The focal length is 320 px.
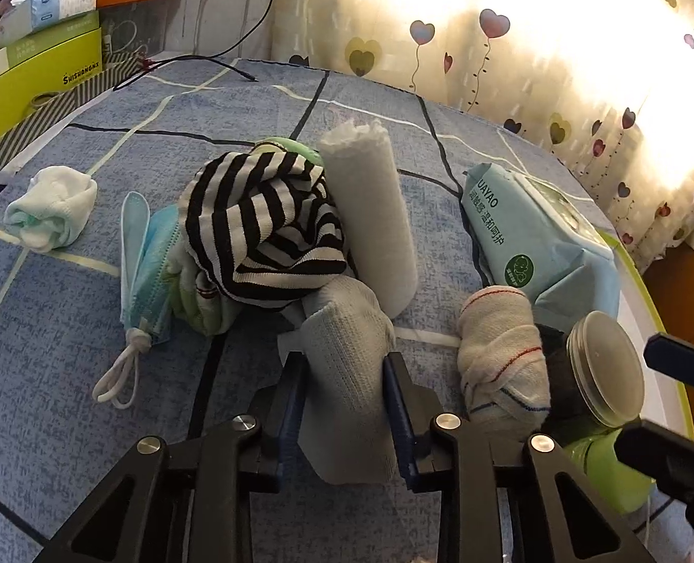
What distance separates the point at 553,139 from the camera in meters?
0.576

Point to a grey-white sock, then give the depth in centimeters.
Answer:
(351,363), 10.5 centimeters

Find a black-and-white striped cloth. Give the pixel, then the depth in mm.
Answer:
[265,229], 108 mm

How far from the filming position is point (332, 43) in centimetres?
44.7

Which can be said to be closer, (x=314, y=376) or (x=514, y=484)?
(x=514, y=484)

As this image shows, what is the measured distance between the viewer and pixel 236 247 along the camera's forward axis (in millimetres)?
101

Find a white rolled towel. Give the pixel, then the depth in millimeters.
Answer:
[374,213], 139 millimeters

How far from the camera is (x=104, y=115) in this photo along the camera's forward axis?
0.241 meters

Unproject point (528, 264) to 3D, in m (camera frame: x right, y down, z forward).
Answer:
(0.122, -0.012, 0.189)

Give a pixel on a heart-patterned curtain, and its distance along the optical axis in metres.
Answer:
(523, 64), 0.449 metres

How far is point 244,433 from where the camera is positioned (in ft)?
0.236

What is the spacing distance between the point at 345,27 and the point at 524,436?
605 millimetres

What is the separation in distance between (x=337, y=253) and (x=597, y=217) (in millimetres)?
496

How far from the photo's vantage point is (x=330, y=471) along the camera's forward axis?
0.342ft

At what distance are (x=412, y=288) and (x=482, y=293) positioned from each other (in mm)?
40

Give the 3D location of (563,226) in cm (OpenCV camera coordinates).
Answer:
(14.1, -3.6, 17.0)

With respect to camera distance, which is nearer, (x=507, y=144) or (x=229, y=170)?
(x=229, y=170)

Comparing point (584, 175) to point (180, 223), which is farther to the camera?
point (584, 175)

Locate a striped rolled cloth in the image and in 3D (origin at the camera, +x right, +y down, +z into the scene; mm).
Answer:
[499, 353], at (71, 34, 134)

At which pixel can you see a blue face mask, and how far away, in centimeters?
[144, 265], 12.3 centimeters

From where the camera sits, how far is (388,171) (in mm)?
133

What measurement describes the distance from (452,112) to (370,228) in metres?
0.455

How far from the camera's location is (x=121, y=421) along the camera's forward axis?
105 millimetres
